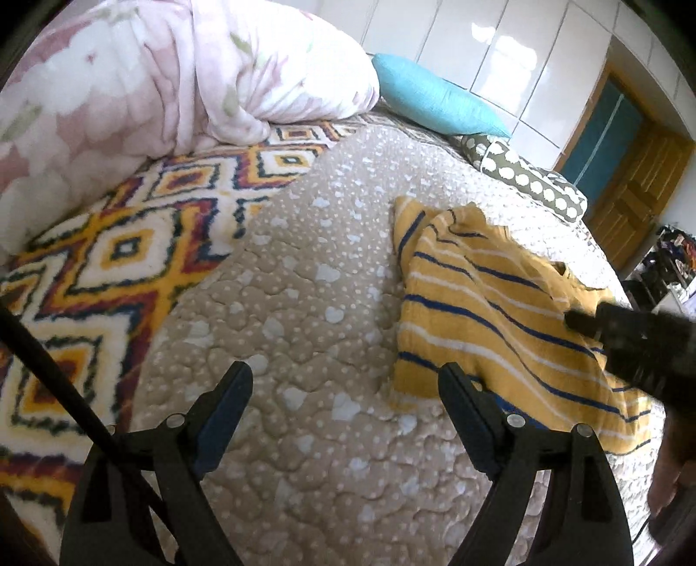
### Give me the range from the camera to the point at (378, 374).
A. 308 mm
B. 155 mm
B

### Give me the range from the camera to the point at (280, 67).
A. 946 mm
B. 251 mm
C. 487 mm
B

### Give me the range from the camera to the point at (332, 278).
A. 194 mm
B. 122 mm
A

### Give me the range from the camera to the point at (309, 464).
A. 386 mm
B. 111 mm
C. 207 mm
B

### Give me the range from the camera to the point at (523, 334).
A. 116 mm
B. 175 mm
B

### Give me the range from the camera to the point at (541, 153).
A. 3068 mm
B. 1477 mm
B

